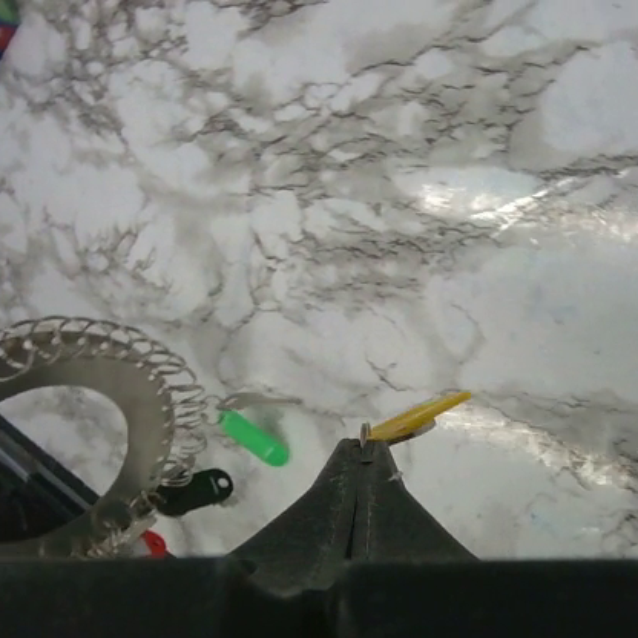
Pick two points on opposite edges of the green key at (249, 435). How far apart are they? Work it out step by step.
Real size ≈ 4.8 cm
Edges: (220, 418), (288, 459)
Size in the image = sqrt((288 - 220)^2 + (459 - 418)^2) = 79 px
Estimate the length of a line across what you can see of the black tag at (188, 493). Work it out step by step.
Real size ≈ 5.0 cm
Edges: (155, 505), (231, 480)
Size in the image = sqrt((231 - 155)^2 + (505 - 480)^2) = 80 px
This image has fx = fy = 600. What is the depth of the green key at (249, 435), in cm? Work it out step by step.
Depth = focal length * real size / size in the image = 600 * 4.8 / 79 = 36.5 cm
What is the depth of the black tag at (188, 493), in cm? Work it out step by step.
Depth = focal length * real size / size in the image = 600 * 5.0 / 80 = 37.5 cm
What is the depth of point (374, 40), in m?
0.302
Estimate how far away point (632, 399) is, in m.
0.242
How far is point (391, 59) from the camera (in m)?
0.297
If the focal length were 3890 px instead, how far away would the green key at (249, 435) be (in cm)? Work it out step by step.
Depth = focal length * real size / size in the image = 3890 * 4.8 / 79 = 236.4 cm
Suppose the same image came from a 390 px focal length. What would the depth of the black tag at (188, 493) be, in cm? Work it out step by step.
Depth = focal length * real size / size in the image = 390 * 5.0 / 80 = 24.4 cm
